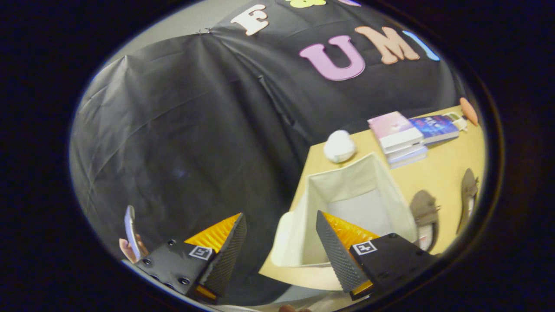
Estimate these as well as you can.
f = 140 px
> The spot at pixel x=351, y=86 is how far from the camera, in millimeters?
approx. 603 mm
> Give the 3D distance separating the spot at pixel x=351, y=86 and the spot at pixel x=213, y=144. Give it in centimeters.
approx. 75.4 cm
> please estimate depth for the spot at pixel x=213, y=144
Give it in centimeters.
approx. 46.9 cm
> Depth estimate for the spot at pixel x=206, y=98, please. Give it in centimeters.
approx. 46.1 cm
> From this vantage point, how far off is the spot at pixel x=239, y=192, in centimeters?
approx. 49.2 cm
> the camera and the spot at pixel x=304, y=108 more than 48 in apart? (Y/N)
N
